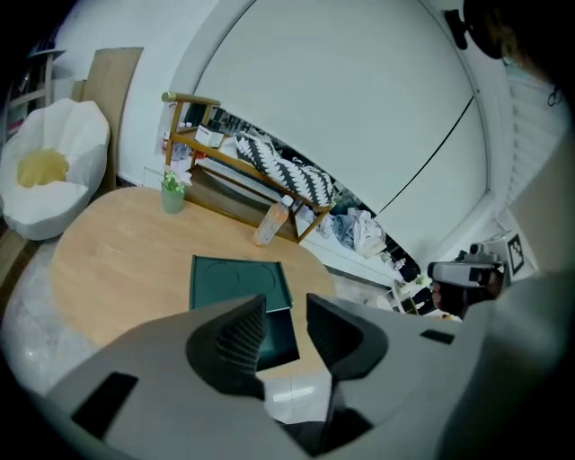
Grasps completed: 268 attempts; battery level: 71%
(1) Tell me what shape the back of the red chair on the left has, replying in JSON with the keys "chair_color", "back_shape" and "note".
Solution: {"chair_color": "white", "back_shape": "scalloped, like a shell", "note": "The chair on the left is white, not red."}
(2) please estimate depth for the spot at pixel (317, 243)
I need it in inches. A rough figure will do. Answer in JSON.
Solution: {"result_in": 45}
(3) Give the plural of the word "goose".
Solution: Geese
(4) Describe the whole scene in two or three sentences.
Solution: A wide-angle view looks over a light wooden table with rounded edges, holding a dark green tray-like object, a small potted plant and a bottle. Behind it are a wooden bench with a black-and-white patterned item on it and a white shell-shaped chair with a yellow cushion. Dark gripper fingers reach in from the bottom of the picture.
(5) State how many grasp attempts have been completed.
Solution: 268 grasp attempts have been completed.
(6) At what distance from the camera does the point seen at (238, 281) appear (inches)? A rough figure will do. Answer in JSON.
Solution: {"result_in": 12}
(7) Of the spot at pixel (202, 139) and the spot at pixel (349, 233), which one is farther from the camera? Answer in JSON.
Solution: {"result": "spot at pixel (349, 233)"}
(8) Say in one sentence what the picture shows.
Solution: A gripper with dark fingers is held over a wooden table in a room with a bench and a white chair.
